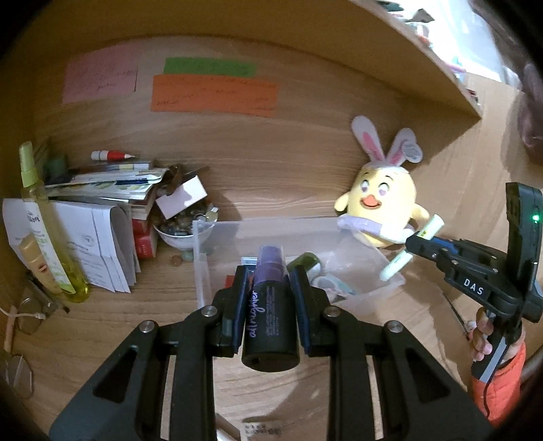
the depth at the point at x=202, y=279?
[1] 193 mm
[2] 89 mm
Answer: [1] 193 mm
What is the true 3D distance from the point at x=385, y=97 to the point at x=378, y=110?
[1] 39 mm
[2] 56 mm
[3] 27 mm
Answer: [1] 39 mm
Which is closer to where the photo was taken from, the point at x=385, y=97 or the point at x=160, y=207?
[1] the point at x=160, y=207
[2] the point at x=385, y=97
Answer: [1] the point at x=160, y=207
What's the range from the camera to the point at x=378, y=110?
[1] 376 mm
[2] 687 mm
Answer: [1] 376 mm
